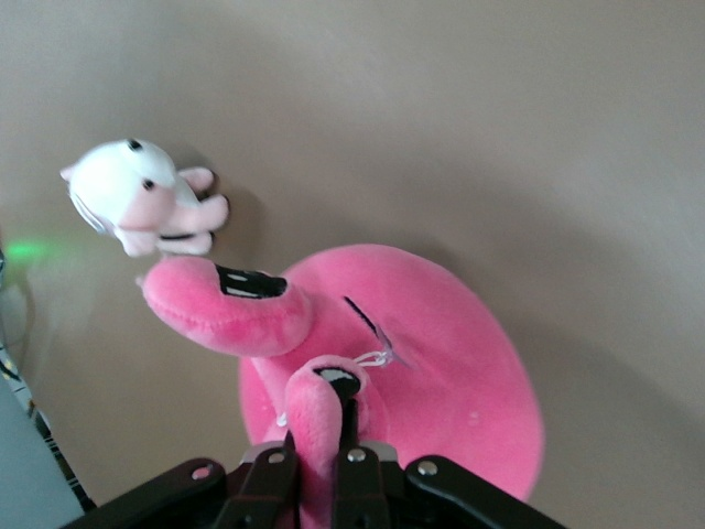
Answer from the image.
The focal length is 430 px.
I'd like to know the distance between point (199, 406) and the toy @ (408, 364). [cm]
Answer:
53.8 centimeters
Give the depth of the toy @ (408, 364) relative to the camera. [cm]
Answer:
17.0 centimeters
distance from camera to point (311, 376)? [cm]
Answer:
13.9 centimeters
